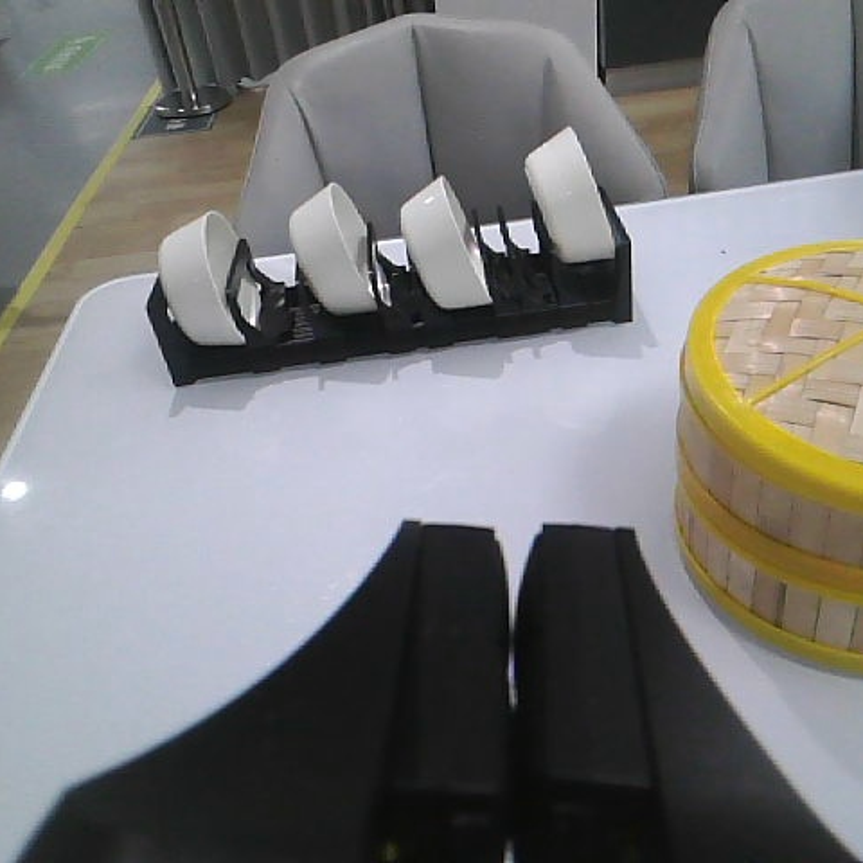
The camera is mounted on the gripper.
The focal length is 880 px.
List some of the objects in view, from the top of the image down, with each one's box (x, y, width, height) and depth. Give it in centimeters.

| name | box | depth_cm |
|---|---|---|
| gray chair | [237, 14, 428, 241] | 103.1 |
| white cup | [525, 128, 90, 134] | 71.5 |
| white cup | [401, 176, 92, 133] | 71.4 |
| white cup | [289, 183, 87, 132] | 72.1 |
| black cup rack | [147, 191, 486, 196] | 78.1 |
| white cup | [158, 210, 103, 135] | 71.2 |

